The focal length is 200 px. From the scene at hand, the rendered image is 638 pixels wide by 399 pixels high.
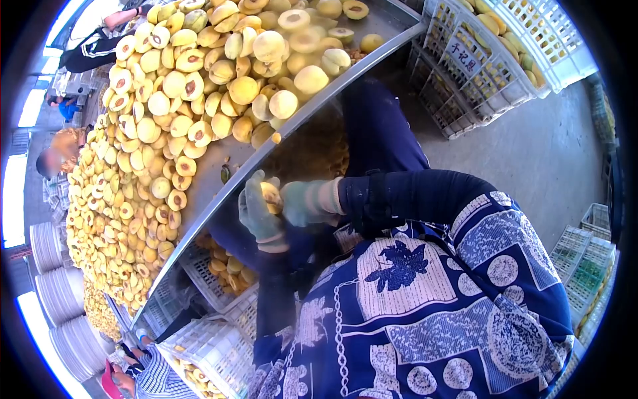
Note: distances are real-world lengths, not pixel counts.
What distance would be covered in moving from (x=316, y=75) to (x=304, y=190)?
221mm

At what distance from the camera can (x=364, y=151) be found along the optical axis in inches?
15.83

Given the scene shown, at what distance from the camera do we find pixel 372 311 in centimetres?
17.7

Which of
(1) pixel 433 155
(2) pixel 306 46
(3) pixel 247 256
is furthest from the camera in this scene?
(1) pixel 433 155

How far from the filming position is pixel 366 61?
32.0 centimetres

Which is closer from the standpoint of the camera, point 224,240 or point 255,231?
point 255,231

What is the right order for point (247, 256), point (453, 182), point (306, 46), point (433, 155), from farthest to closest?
point (433, 155) > point (247, 256) > point (306, 46) > point (453, 182)

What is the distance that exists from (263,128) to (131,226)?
58.0cm

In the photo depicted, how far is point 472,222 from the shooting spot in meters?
0.164

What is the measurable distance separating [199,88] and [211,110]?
0.202ft

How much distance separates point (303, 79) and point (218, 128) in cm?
22.1

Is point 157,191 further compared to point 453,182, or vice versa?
point 157,191

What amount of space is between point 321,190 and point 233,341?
73.9 centimetres

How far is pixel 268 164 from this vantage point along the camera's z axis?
29.93 inches

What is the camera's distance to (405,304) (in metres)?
0.165

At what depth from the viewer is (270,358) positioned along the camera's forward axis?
0.224 meters

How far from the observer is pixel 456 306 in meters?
0.126

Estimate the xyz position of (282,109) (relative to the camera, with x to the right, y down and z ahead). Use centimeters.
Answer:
(-5.7, -16.6, 35.4)

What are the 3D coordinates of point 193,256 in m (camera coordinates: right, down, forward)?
(-0.554, 0.273, 0.804)

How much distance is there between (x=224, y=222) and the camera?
46.0cm

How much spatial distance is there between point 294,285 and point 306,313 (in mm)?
113

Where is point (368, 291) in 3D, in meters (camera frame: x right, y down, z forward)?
(0.063, 0.105, 0.205)

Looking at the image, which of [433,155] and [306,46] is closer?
[306,46]
